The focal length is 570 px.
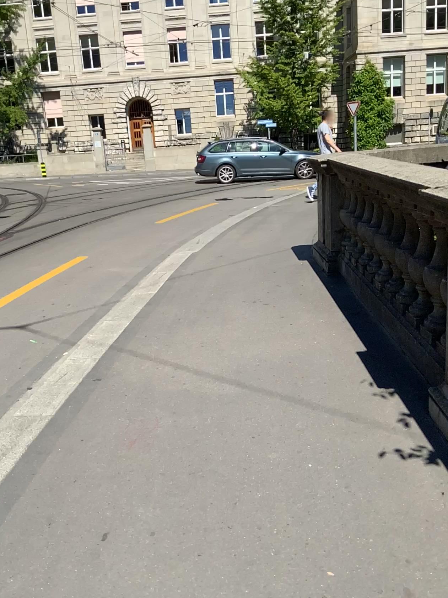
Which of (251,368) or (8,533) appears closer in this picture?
(8,533)

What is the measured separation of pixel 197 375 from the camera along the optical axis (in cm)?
337

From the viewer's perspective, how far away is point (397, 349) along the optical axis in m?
3.36

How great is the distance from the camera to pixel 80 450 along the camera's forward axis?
8.69ft

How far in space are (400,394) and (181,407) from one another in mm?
1142

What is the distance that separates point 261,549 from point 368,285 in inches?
106

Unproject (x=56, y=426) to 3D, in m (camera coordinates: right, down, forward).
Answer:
(-0.85, 0.64, 2.87)

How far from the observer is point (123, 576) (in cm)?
188

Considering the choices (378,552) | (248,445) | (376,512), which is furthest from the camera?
(248,445)

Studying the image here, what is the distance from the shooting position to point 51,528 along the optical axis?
2.14 metres

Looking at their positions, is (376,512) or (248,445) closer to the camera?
(376,512)

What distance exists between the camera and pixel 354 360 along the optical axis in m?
3.42

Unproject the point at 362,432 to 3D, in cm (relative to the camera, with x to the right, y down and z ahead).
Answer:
(63, 60, 259)

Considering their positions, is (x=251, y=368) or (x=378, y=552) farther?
(x=251, y=368)

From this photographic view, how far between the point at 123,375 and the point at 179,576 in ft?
5.63

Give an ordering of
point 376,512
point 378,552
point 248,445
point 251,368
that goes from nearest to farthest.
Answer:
point 378,552 → point 376,512 → point 248,445 → point 251,368

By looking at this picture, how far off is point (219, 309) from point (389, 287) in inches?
53.7

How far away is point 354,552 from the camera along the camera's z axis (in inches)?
74.4

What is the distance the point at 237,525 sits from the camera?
6.77ft

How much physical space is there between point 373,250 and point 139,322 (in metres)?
1.83

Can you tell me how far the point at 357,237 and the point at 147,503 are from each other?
2.97m

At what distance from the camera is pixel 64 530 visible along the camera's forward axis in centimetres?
212

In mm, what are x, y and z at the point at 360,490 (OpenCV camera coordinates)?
(521, 732, 2184)
